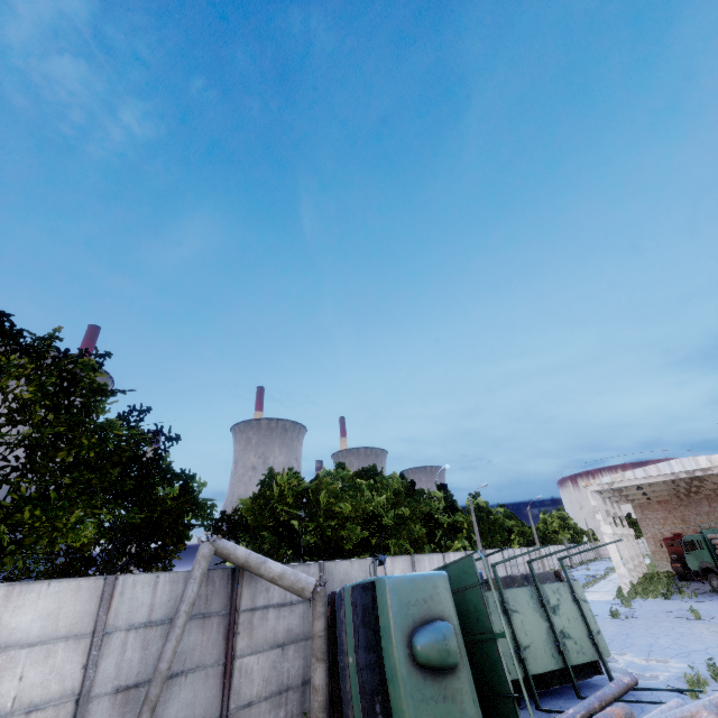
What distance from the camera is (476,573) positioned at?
28.5 ft

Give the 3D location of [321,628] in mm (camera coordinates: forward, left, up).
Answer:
(8898, 932, -6688)

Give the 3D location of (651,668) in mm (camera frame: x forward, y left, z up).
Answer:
(11727, -9546, -10096)

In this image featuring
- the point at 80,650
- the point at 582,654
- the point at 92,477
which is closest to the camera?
the point at 80,650

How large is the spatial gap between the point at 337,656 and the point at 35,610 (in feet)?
21.2

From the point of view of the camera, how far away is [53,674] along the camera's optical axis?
20.5ft

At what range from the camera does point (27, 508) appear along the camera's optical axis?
892 centimetres

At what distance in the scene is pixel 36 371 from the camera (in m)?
8.59

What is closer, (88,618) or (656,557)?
(88,618)

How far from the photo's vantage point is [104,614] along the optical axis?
23.1ft

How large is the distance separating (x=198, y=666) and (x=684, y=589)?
3754 cm

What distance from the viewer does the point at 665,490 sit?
1476 inches

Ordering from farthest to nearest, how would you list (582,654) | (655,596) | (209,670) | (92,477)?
(655,596) > (582,654) > (92,477) > (209,670)

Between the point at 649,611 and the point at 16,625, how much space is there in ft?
94.3

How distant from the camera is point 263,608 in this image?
930 cm

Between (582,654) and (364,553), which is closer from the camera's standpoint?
(582,654)

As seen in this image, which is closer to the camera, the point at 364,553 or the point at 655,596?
the point at 364,553

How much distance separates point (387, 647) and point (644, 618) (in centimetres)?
2013

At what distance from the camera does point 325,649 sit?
8734 millimetres

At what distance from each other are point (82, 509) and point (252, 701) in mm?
6463

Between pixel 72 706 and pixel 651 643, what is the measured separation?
767 inches

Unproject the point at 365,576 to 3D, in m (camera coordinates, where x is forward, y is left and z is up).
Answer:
(12.62, -0.22, -7.63)

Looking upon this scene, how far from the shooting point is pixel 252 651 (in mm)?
8781
